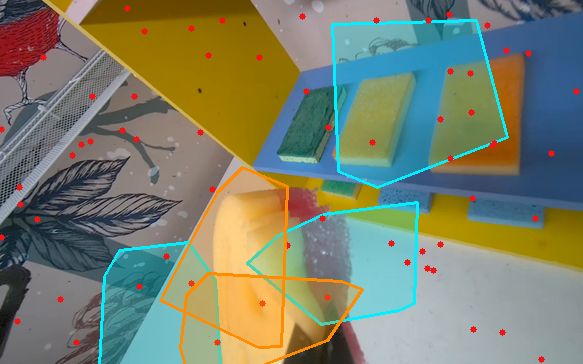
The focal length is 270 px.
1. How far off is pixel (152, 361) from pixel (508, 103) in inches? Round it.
Estimated: 28 inches.
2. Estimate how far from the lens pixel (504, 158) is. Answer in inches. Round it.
About 8 inches from the camera.
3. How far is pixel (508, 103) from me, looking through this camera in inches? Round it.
8 inches or so.
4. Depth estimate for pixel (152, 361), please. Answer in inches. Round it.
Its depth is about 23 inches.
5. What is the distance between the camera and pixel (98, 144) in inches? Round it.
It's 25 inches away.
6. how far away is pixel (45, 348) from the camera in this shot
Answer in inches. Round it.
The camera is 24 inches from pixel (45, 348).
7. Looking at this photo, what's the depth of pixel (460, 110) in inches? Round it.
Close to 10 inches.
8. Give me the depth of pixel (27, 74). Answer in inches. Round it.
Pixel (27, 74) sits about 22 inches away.
